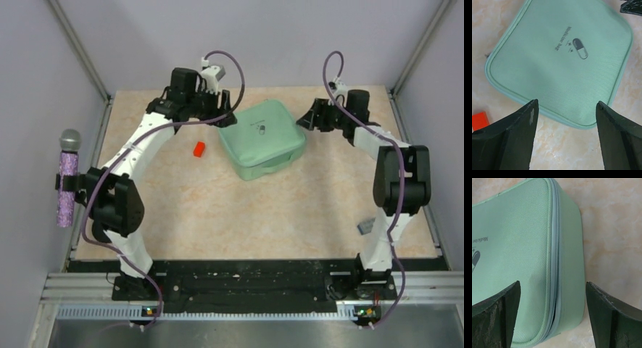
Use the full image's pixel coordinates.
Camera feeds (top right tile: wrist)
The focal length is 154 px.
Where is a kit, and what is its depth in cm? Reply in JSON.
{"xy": [562, 64], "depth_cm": 26.2}
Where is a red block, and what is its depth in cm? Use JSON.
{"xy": [479, 120], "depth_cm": 28.7}
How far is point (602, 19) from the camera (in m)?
0.299
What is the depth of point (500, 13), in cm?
33.8
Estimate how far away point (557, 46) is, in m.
0.262
